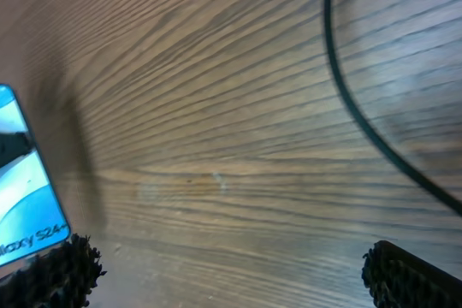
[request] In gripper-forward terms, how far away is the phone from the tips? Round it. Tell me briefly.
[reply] Approximately 0.13 m.
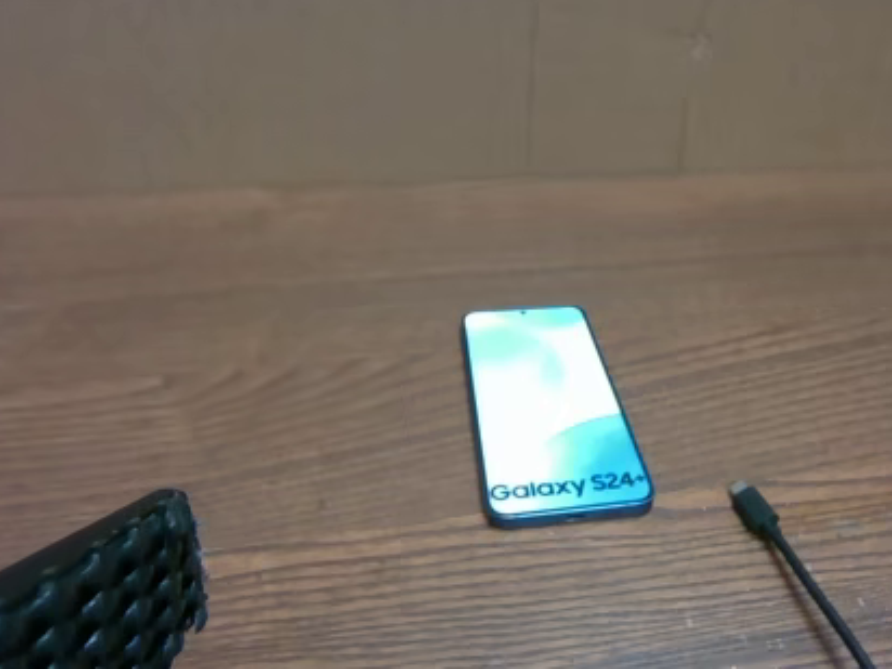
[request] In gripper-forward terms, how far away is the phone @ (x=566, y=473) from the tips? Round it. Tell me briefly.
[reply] Approximately 0.18 m.
